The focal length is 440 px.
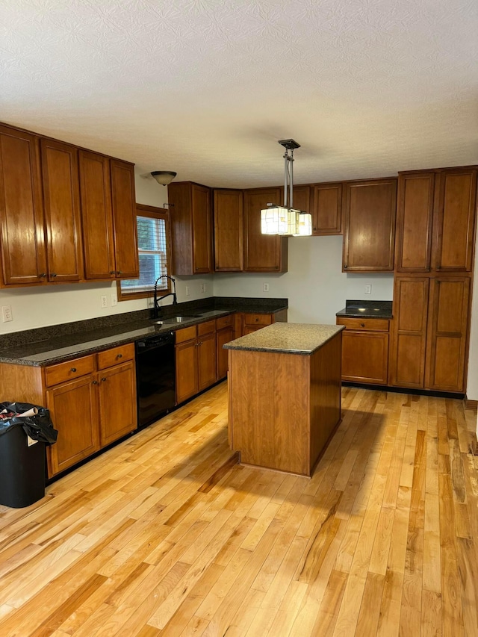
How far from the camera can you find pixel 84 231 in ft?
11.2

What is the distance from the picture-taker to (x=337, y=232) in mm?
4953

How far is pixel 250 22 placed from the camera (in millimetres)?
1618

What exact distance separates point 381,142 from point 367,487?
2494 mm

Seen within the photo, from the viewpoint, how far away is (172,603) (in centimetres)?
192

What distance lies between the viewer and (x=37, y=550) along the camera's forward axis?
2.27 meters

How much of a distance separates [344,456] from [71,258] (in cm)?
255

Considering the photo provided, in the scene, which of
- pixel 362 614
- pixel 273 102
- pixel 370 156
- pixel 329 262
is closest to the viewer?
pixel 362 614

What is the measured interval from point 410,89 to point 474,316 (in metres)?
2.72

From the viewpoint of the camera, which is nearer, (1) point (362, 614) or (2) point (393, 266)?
(1) point (362, 614)

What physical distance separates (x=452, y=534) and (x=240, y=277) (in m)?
4.08

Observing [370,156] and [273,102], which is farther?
[370,156]

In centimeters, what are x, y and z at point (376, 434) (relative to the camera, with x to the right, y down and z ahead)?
(116, 98, 368)

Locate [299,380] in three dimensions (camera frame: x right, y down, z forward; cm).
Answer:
(41, 41, 290)

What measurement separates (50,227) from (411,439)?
3.25 meters

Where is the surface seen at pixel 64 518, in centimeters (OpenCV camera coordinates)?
(-102, 117, 255)

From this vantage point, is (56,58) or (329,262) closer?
(56,58)

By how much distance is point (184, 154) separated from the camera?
11.8 feet

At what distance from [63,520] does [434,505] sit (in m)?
2.21

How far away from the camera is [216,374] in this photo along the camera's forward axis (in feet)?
16.6

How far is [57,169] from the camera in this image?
313 centimetres

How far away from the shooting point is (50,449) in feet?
9.31

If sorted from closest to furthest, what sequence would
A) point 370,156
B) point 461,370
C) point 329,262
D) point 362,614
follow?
point 362,614, point 370,156, point 461,370, point 329,262
